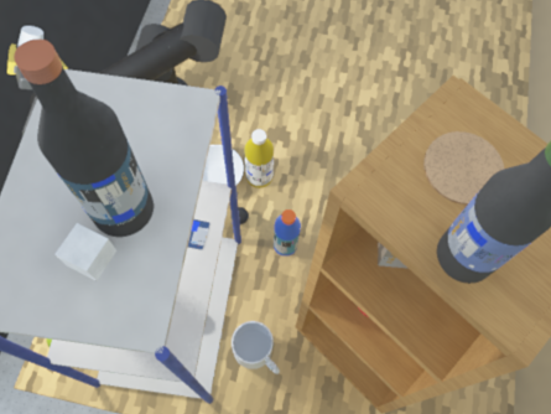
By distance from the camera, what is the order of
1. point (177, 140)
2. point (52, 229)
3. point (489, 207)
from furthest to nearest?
point (177, 140)
point (52, 229)
point (489, 207)

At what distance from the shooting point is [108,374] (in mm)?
1221

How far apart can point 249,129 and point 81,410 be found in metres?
1.021

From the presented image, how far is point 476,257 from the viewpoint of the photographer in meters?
0.504

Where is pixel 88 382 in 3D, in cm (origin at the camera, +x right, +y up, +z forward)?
(-36.7, -34.4, 114.6)

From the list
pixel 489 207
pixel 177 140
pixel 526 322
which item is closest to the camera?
pixel 489 207

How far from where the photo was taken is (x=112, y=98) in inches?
30.43

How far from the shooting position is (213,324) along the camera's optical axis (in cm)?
126.6

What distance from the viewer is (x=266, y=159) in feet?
4.200

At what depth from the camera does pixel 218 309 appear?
127.9 centimetres

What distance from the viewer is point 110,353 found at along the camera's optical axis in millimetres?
941

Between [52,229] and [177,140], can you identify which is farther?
[177,140]

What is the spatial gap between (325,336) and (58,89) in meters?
0.925

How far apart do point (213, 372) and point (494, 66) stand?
1110mm

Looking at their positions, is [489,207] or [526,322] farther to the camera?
[526,322]

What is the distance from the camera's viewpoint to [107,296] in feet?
2.192

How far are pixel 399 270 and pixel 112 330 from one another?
401mm

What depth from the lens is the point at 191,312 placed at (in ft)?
3.177

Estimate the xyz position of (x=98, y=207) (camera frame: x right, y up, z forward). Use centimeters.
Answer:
(-18.8, 0.0, 61.1)

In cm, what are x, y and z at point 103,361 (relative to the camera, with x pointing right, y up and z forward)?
(-27.7, -24.8, 93.6)

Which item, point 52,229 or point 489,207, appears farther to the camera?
point 52,229

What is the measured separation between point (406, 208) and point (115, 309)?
34.7 cm

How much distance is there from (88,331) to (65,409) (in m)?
1.298
